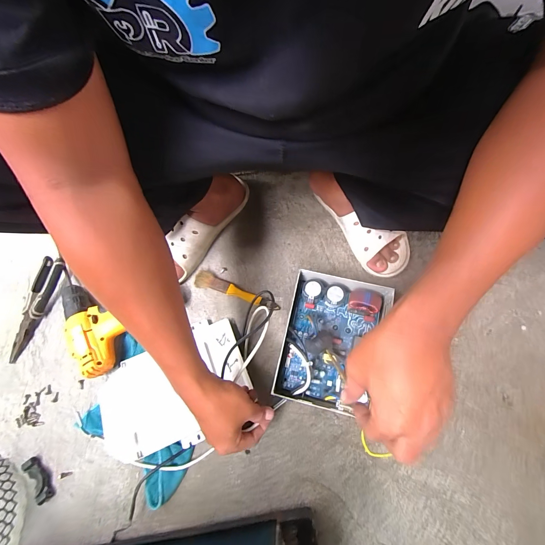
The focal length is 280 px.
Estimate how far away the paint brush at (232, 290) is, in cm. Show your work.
Opposite edges: (194, 279), (278, 305)
Actual span parallel to the image plane ~ 17.2 cm
Span in pixels = sqrt((278 - 194)**2 + (305 - 279)**2) = 88 px
Distance = focal length * actual span / span in pixels = 280 * 17.2 / 88 = 54.7 cm
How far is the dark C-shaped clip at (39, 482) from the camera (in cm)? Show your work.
Opposite edges: (30, 458), (49, 500)
Actual span parallel to the image plane ~ 7.5 cm
Span in pixels = sqrt((49 - 30)**2 + (500 - 458)**2) = 46 px
Distance = focal length * actual span / span in pixels = 280 * 7.5 / 46 = 45.7 cm
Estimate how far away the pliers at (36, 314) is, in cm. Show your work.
Opposite edges: (58, 257), (10, 363)
Actual span parallel to the image plane ~ 22.5 cm
Span in pixels = sqrt((58 - 10)**2 + (363 - 257)**2) = 116 px
Distance = focal length * actual span / span in pixels = 280 * 22.5 / 116 = 54.3 cm
